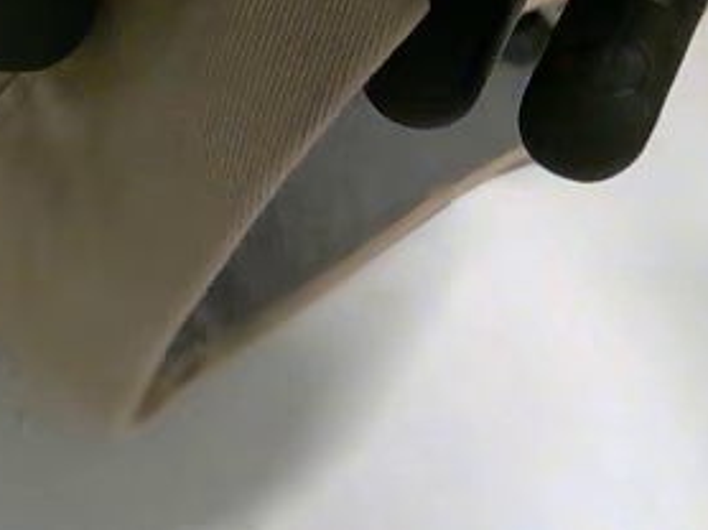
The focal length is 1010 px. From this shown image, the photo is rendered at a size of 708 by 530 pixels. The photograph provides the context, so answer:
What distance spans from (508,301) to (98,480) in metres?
0.134

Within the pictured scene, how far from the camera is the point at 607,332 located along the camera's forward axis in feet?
0.941

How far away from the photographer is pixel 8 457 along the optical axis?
15.0cm

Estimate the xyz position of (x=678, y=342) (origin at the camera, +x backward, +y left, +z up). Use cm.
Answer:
(-31.0, -9.6, -2.2)

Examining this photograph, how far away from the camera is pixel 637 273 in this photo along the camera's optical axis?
0.322m

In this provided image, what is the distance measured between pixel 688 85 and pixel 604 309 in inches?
8.94

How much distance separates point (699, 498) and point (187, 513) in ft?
0.503

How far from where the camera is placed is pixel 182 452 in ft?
0.562

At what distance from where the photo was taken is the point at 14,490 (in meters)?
0.147

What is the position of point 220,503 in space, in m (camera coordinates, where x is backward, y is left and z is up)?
(-0.171, 0.022, -0.039)

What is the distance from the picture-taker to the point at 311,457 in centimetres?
19.0

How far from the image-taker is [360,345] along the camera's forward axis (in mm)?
217

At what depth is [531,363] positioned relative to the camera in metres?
0.254

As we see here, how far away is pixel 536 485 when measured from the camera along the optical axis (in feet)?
0.746

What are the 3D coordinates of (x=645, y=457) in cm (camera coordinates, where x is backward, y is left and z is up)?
(-26.1, -7.2, -4.7)

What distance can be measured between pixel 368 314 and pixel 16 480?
0.094m
